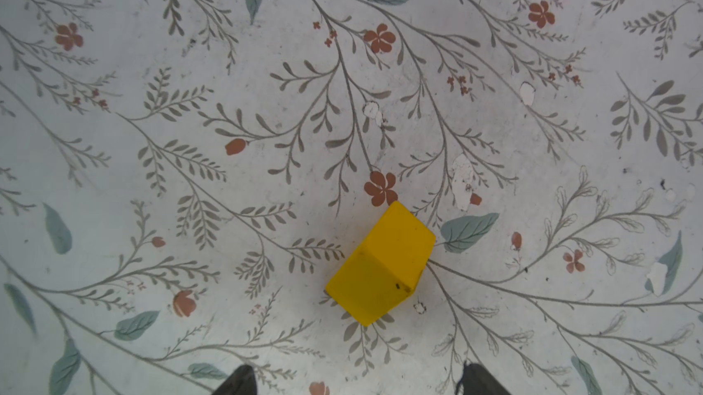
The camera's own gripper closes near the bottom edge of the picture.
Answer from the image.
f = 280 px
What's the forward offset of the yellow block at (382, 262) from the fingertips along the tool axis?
37 millimetres
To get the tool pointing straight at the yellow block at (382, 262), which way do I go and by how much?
9 millimetres to the right / 21 millimetres up
